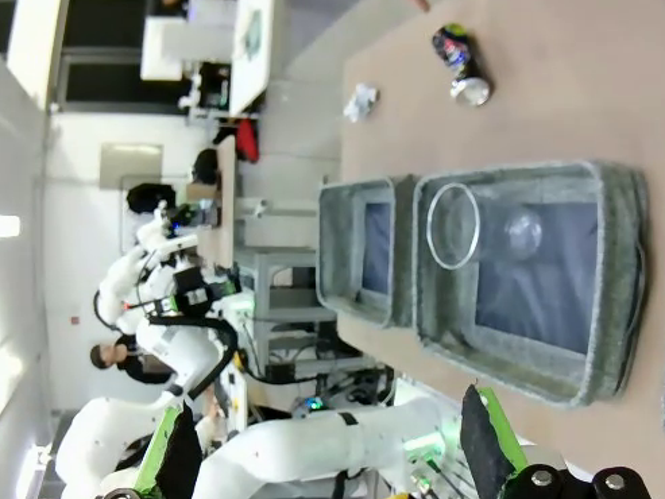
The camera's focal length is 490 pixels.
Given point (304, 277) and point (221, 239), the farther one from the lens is point (304, 277).
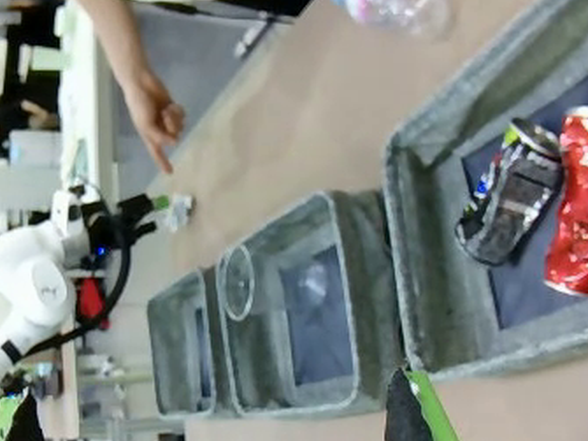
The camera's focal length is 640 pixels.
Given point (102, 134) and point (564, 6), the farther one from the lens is point (102, 134).
